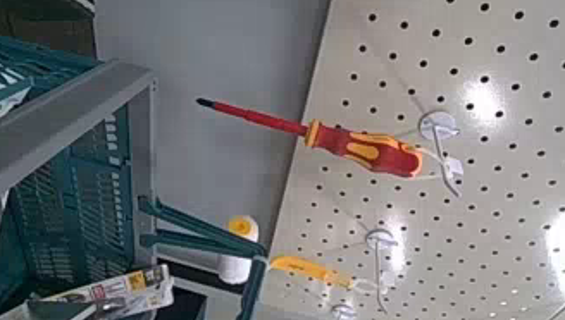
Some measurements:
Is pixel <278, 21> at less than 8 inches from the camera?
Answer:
no
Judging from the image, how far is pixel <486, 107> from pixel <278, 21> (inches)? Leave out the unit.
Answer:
9
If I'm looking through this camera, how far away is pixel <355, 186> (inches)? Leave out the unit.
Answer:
17
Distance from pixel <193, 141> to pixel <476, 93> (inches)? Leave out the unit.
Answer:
13
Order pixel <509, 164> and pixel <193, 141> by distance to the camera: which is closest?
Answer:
pixel <509, 164>
